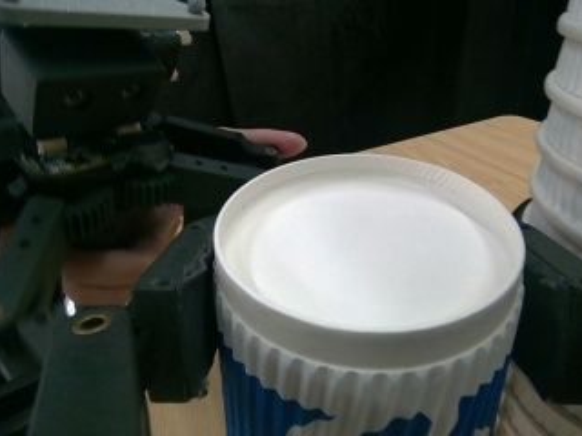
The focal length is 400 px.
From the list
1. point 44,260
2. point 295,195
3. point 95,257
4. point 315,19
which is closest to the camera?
point 295,195

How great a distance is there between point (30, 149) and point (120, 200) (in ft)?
0.109

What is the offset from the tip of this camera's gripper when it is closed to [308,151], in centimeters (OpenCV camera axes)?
(4.3, -22.7, 120.5)

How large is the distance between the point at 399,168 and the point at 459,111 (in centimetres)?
152.8

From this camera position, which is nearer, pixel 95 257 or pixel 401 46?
pixel 95 257

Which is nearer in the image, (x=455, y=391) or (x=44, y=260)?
(x=455, y=391)

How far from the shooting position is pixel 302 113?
125.9cm

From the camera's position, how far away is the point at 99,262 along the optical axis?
0.170 metres

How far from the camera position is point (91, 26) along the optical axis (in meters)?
0.126

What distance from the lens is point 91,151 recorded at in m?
0.150

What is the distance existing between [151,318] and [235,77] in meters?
1.183

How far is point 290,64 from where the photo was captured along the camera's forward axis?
1.185m

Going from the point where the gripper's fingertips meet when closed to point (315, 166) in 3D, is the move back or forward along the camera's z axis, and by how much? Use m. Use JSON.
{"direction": "back", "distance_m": 0.018}

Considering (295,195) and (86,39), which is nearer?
(295,195)

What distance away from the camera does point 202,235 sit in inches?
3.30

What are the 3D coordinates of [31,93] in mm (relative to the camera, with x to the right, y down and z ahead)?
(-78, -38, 125)

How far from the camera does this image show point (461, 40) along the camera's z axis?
1304mm

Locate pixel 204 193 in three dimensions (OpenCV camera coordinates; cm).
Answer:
(-3.5, -1.0, 16.7)

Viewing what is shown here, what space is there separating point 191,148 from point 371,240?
14.2 centimetres

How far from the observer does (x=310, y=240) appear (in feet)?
0.246

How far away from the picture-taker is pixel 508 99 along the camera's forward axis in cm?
145.8

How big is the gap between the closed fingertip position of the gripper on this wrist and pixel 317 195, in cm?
3.0

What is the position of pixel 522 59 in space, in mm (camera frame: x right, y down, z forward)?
(813, -558, 1317)

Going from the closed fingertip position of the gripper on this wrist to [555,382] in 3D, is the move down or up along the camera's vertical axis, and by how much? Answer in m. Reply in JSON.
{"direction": "down", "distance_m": 0.024}

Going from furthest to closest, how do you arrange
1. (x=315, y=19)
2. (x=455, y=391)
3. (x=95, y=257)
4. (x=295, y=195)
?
(x=315, y=19) → (x=95, y=257) → (x=295, y=195) → (x=455, y=391)

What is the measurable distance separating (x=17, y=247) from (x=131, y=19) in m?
0.079

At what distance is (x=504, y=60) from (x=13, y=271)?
1636 mm
